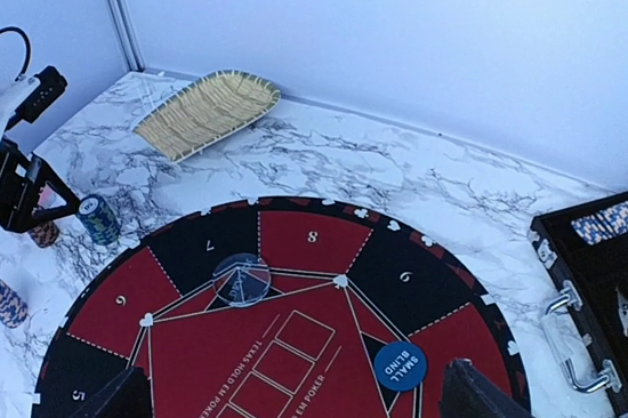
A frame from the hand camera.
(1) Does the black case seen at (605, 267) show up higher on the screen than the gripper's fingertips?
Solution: yes
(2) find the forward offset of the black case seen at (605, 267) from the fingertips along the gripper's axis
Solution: ~0.202 m
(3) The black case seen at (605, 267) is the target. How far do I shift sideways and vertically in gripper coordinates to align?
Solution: right 0.348 m / down 0.137 m
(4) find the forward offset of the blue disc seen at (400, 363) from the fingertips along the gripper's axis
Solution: ~0.158 m
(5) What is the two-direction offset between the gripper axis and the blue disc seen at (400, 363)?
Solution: right 0.095 m / down 0.192 m
